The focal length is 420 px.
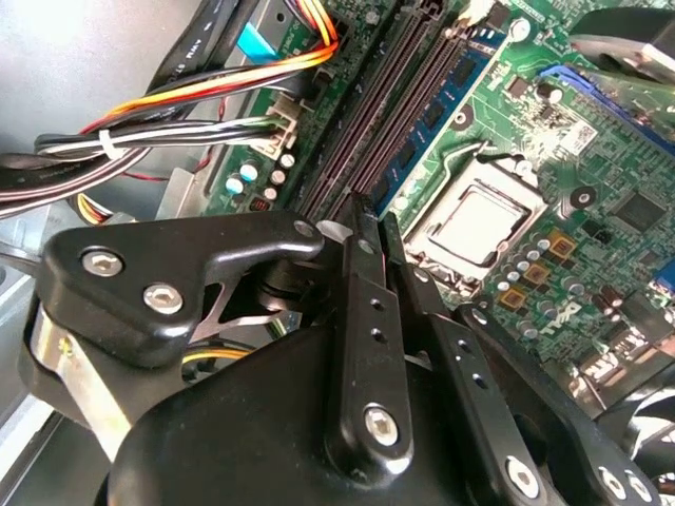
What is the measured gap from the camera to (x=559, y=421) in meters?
0.091

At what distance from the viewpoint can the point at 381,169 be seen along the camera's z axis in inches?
7.29

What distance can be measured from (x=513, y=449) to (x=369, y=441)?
0.028m

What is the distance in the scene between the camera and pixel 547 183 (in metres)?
0.195

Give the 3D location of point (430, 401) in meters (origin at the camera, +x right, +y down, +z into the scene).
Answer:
(0.019, 0.031, 0.084)

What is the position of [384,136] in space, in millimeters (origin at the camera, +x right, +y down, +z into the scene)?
(21, -48, 178)

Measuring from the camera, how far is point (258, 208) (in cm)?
19.7

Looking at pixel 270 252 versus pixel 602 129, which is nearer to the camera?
pixel 270 252

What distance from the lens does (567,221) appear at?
0.205 meters

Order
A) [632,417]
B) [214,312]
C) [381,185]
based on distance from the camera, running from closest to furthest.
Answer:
[214,312] < [381,185] < [632,417]

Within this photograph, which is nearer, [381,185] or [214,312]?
[214,312]

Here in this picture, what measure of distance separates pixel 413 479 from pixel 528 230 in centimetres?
16.6

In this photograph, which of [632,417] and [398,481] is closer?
[398,481]

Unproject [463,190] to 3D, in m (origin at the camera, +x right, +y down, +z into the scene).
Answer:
(0.059, -0.027, 0.192)

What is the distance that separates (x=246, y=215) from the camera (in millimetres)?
110

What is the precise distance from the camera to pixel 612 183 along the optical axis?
0.195m

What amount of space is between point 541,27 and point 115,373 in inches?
7.23

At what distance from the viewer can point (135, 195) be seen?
0.705 feet

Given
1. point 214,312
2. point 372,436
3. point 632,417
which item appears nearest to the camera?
point 372,436

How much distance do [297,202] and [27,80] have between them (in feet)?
0.445

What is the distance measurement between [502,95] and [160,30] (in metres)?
0.150

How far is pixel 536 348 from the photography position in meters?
0.249

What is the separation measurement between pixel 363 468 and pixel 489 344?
62 mm
